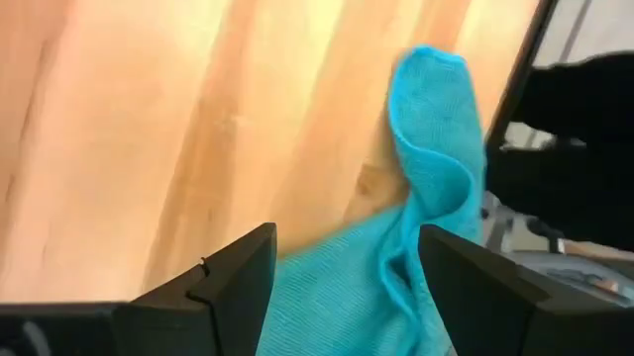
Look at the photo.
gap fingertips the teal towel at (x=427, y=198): 0.084 m
